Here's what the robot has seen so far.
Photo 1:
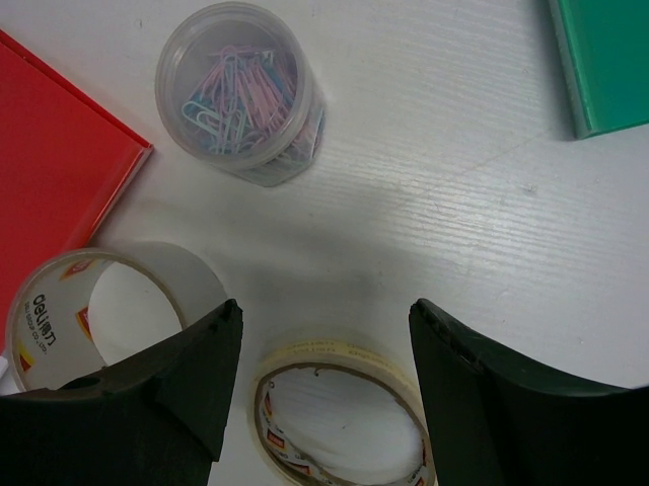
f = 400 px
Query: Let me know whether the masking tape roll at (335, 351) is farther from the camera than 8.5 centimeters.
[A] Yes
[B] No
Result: [A]
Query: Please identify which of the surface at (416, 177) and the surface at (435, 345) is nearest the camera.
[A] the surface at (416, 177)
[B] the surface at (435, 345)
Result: [B]
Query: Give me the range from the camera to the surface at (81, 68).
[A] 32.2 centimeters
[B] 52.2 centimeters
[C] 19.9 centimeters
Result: [C]
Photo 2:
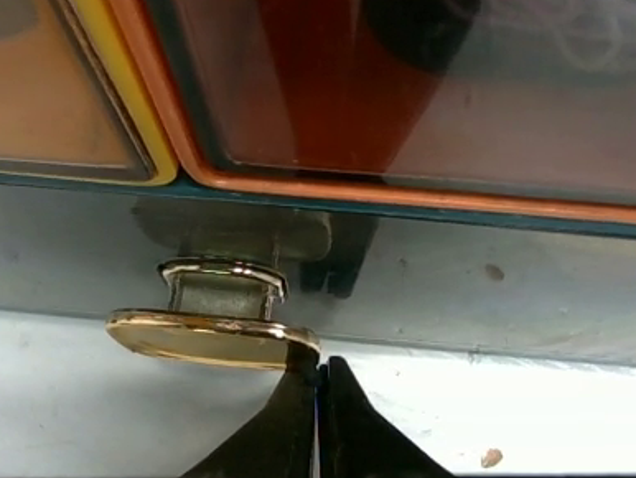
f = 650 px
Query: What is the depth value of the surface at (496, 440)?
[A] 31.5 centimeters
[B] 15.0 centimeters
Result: [B]
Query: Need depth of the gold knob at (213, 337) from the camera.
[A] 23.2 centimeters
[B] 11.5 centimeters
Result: [B]
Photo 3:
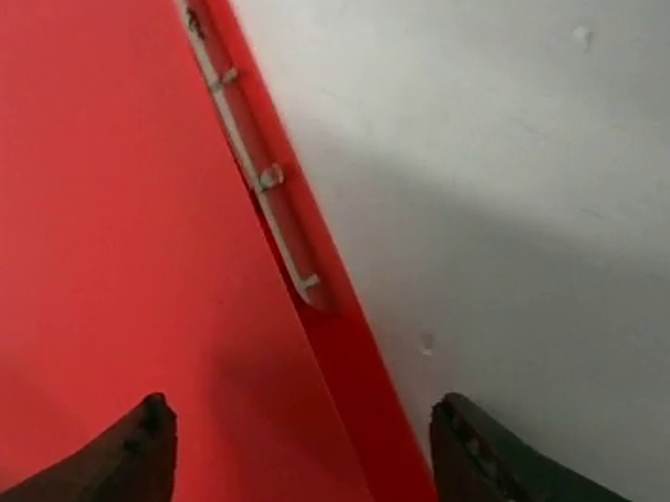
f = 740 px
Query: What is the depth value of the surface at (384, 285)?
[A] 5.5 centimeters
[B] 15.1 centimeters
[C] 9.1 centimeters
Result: [B]
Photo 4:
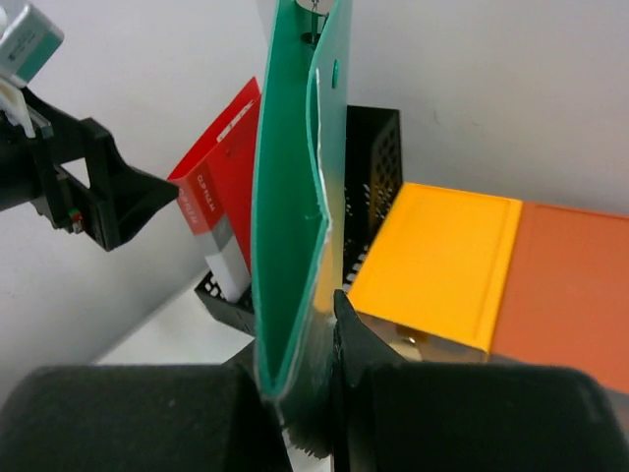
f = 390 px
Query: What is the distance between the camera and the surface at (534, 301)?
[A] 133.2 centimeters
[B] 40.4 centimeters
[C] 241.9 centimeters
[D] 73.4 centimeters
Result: [B]
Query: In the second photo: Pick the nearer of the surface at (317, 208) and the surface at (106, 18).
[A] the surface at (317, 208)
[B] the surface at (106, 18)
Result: [B]
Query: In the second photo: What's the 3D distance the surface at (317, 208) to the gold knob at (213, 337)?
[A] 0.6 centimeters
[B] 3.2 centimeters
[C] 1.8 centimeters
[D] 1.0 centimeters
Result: [B]
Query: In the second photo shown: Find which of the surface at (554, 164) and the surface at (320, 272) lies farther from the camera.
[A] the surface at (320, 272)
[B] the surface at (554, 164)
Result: [A]
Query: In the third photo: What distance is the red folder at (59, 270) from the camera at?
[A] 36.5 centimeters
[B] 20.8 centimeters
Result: [B]
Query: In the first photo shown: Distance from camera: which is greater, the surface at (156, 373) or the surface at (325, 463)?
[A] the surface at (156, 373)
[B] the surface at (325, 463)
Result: [B]
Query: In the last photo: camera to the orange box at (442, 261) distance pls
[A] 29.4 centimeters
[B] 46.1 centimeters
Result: [B]
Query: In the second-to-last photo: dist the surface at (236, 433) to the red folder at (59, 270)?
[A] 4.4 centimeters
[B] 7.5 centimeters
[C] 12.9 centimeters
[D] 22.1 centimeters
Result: [B]
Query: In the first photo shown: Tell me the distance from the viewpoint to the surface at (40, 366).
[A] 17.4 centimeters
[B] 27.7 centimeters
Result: [A]
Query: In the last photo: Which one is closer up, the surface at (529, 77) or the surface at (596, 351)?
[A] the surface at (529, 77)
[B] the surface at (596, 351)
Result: [B]
